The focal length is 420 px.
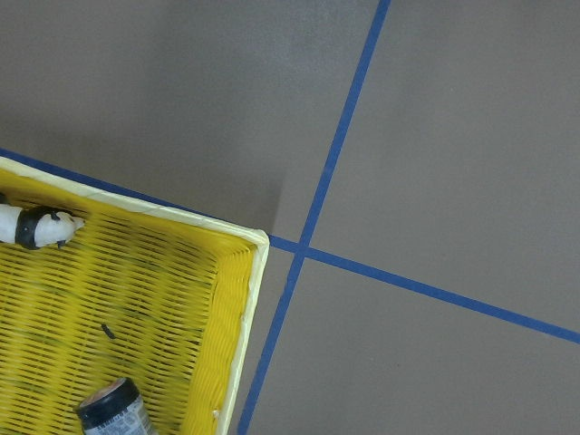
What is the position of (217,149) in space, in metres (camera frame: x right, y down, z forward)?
(-0.067, -0.061, 0.387)

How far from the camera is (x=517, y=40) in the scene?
409 millimetres

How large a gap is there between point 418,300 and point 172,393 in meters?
0.25

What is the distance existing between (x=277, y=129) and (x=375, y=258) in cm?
15.5

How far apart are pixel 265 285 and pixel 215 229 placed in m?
0.10

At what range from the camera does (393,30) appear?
398 mm

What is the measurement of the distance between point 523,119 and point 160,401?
1.438 feet

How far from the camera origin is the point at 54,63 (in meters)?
0.37

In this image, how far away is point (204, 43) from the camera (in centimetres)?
38.3

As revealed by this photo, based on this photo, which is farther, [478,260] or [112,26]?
[478,260]

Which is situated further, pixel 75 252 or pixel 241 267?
pixel 75 252

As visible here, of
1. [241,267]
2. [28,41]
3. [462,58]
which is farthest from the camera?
[462,58]

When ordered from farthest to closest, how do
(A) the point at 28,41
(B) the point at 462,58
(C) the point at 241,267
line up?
(B) the point at 462,58, (A) the point at 28,41, (C) the point at 241,267

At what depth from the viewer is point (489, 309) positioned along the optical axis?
0.41m

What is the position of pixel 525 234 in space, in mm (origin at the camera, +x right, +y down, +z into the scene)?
(234, 18, 416)

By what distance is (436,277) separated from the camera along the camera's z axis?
1.344 ft

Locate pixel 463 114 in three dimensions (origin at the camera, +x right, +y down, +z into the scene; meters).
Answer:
(0.169, -0.099, 0.407)

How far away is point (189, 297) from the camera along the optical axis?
1.238ft

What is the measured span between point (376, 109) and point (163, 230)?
227 millimetres

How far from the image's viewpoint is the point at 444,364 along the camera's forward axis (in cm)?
41.3

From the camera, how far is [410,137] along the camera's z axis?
40.3 cm

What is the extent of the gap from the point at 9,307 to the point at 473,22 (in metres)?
0.50

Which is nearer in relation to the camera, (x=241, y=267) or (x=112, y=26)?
(x=241, y=267)
